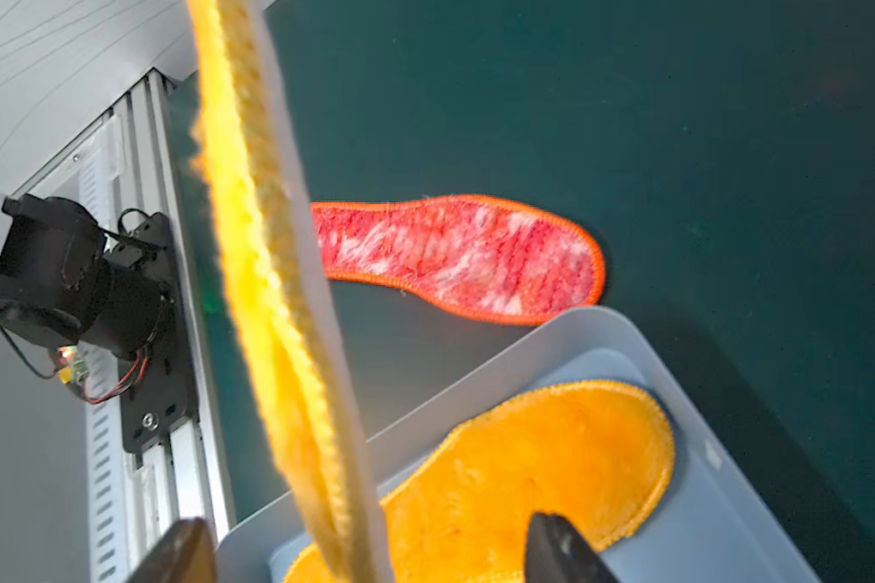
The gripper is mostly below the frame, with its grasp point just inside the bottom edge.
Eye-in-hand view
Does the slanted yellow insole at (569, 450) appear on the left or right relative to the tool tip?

Right.

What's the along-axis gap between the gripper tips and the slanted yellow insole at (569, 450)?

14.8 cm.

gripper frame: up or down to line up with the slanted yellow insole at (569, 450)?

Down.

